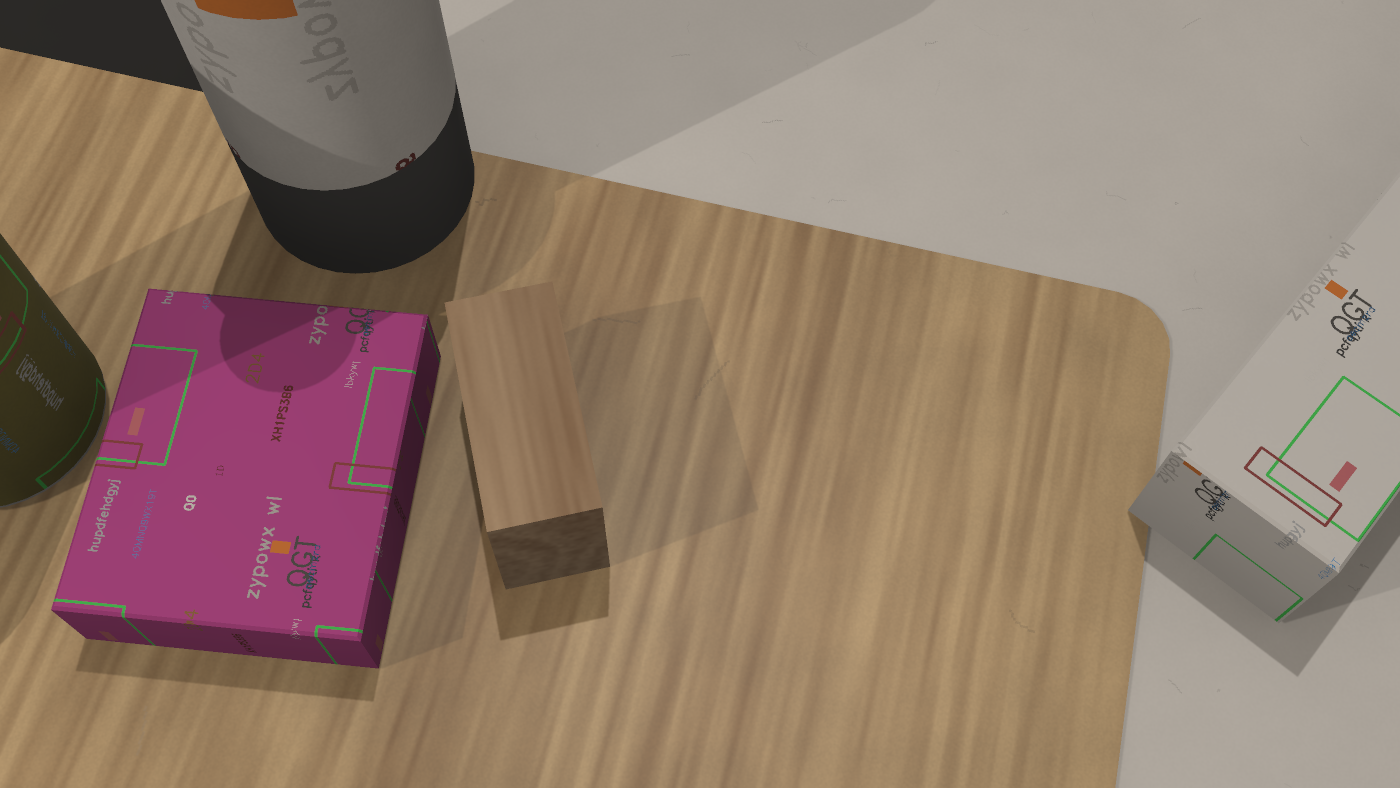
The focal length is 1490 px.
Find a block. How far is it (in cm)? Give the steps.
Location: (527, 435)
Edge pixels: (499, 292), (556, 578)
Apparent size = √((556 - 499)² + (578 - 292)²) = 292 px
True size ≈ 7.0 cm
Distance from the camera = focal length · true size / apparent size = 1490 · 7.0 / 292 = 35.7 cm
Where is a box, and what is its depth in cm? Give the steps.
Location: (254, 480)
Edge pixels: (212, 651), (282, 301)
Apparent size = √((282 - 212)² + (651 - 301)²) = 357 px
True size ≈ 8.6 cm
Distance from the camera = focal length · true size / apparent size = 1490 · 8.6 / 357 = 35.9 cm
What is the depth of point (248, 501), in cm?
34.5
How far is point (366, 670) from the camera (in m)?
0.352
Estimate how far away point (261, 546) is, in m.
0.340
